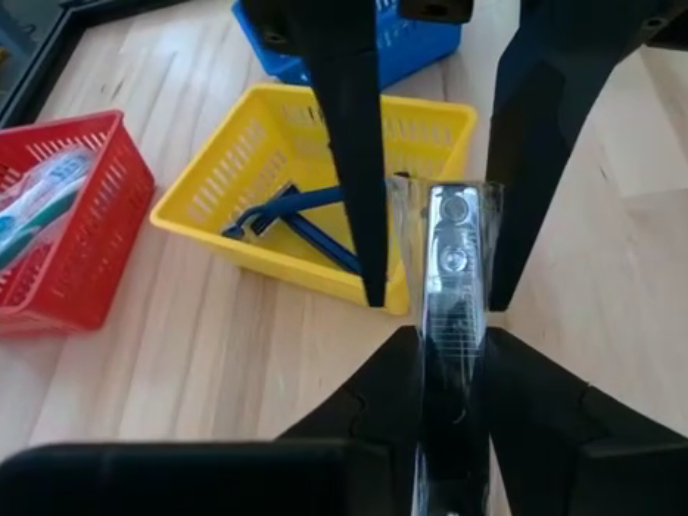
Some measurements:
1. Facing the camera, which way do I nudge the small dark razor packet at (450, 273) so it gets nearer the blue-handled razor at (289, 214), my right or left?
right
2. If the rule is 'grab the small dark razor packet at (450, 273) unless it is closer to the camera than the blue-handled razor at (289, 214)', should the small dark razor packet at (450, 273) be grabbed?
no
3. With x increasing rightward in the image, would sorting the list [the blue-handled razor at (289, 214), the small dark razor packet at (450, 273)] by ascending x leave it unchanged?
yes
